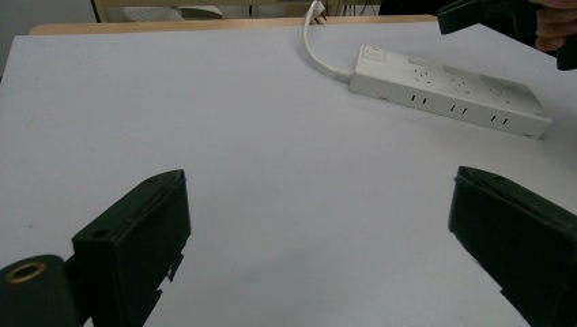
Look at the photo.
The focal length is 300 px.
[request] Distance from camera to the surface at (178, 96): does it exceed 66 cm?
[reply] no
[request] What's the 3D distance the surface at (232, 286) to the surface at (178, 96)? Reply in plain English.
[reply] Best guess: 19.9 cm.
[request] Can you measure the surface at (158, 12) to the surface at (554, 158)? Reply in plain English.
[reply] Roughly 174.1 cm in a straight line.
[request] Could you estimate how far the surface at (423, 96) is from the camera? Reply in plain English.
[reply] 32.0 cm or so.
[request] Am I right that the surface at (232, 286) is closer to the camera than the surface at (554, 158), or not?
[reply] yes
